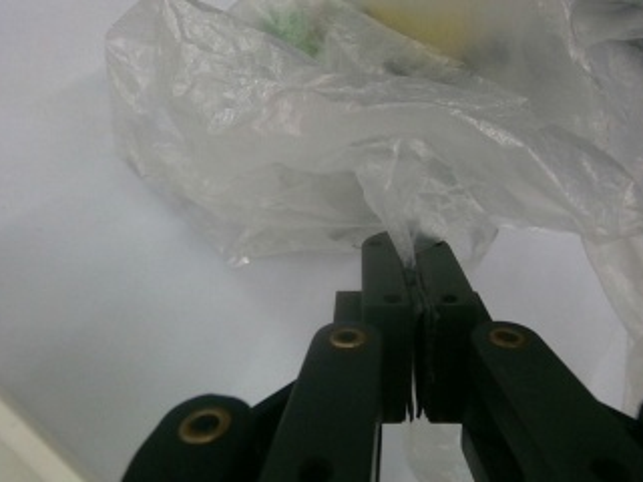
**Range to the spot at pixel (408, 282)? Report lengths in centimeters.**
9.5 cm

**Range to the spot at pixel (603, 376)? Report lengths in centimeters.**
21.6 cm

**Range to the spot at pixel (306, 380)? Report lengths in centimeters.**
6.2 cm

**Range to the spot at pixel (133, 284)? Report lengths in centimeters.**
19.7 cm

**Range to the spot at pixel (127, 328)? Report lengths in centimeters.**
18.8 cm

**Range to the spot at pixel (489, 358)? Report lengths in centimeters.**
6.4 cm

